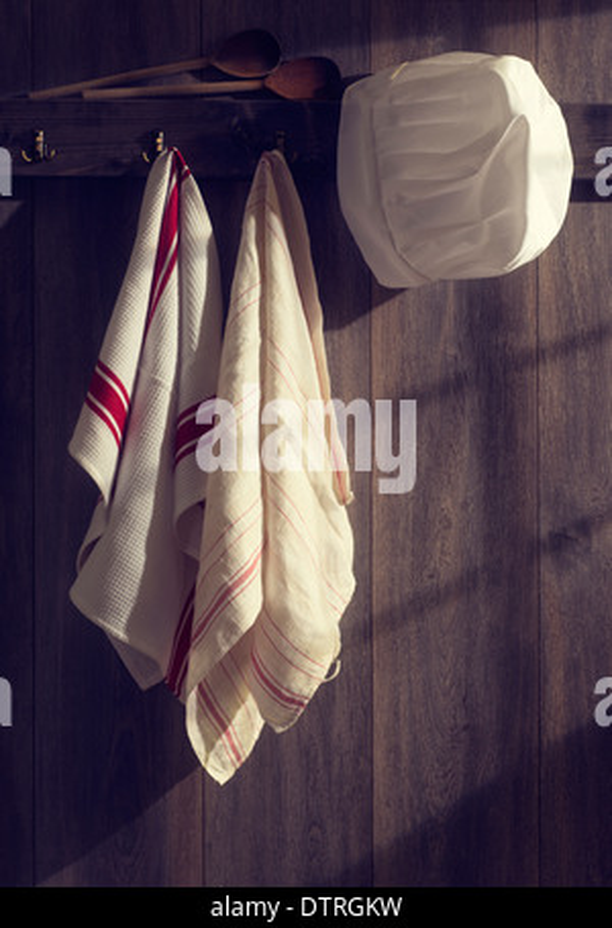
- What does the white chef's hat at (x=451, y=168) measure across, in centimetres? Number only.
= 24.5
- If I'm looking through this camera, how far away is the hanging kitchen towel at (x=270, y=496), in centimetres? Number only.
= 139.4
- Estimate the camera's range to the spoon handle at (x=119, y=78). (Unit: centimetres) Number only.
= 148.9
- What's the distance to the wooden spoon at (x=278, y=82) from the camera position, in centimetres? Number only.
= 148.7
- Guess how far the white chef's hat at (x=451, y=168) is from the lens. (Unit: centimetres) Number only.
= 133.6
